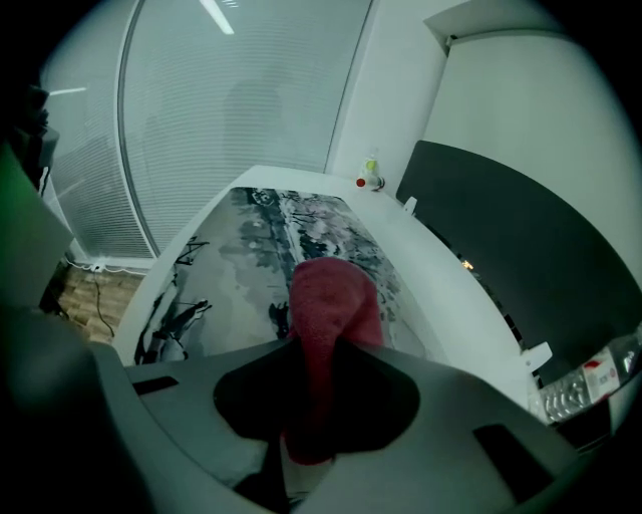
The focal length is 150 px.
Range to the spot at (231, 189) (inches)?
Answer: 13.1 inches
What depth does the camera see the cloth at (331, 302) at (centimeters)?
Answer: 11.0 centimeters
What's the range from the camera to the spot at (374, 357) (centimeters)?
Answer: 6.9 centimeters
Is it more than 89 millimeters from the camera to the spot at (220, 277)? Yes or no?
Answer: yes
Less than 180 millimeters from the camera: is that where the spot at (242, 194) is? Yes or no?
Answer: no
